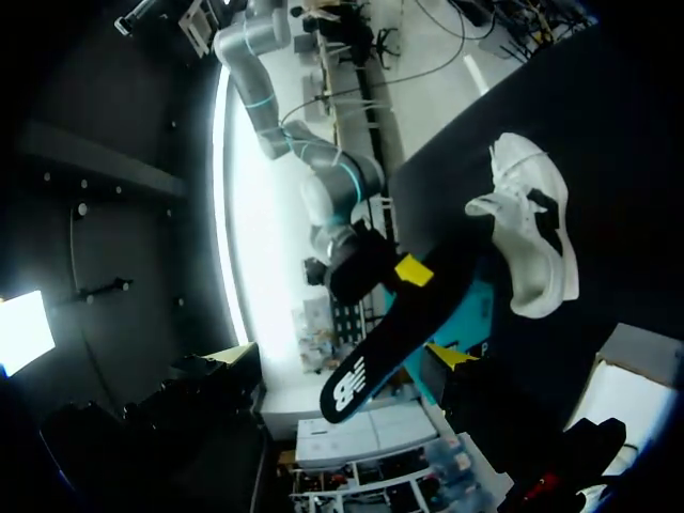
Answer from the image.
Prompt: Work out how far point (x=385, y=402) is from the camera's viewpoint.
Response: Close to 2.94 meters.

Prompt: What's the camera depth reading for point (x=309, y=363)?
Response: Point (x=309, y=363) sits about 3.47 meters away.

Prompt: Quick one: depth of point (x=237, y=316)?
Response: Around 2.87 meters.

Prompt: Estimate the distance from the camera to point (x=344, y=106).
Response: Estimated at 2.88 meters.

Prompt: Report the point-to-point distance between point (x=344, y=106) and point (x=342, y=88).
Response: About 0.67 meters apart.

Prompt: Of point (x=485, y=129) and point (x=342, y=88), which one is farther from the camera?
Response: Point (x=342, y=88) is more distant.

Prompt: Give me the depth of point (x=308, y=432).
Response: 2.54 meters, roughly.

Prompt: How far apart, point to point, are point (x=309, y=363) and point (x=385, y=402)?
Response: roughly 1.39 meters

